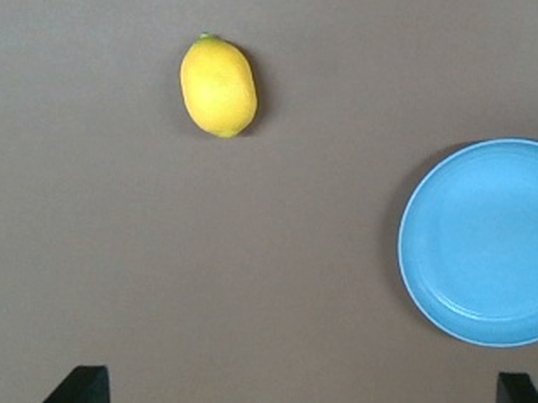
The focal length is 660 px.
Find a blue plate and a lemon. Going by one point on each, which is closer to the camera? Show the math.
Blue plate: at (503, 249), depth ≈ 62.5 cm
Lemon: at (217, 80), depth ≈ 55.0 cm
Compare the depths: 55.0 < 62.5
Closer: lemon
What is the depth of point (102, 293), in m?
0.637
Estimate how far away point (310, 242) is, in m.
0.630
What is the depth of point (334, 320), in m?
0.641
